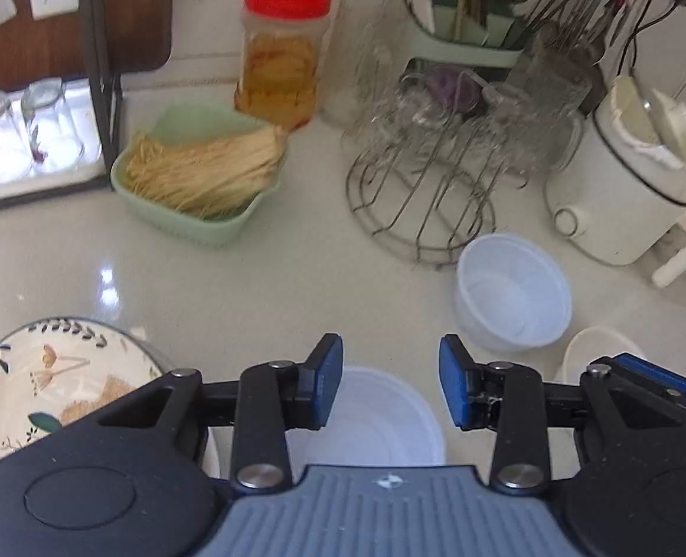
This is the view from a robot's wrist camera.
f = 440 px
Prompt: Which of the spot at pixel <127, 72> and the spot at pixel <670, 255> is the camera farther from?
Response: the spot at pixel <670, 255>

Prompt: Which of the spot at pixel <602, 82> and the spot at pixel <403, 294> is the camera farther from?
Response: the spot at pixel <602, 82>

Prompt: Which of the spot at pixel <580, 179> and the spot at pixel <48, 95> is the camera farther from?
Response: the spot at pixel <580, 179>

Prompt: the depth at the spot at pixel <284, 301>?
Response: around 371 millimetres

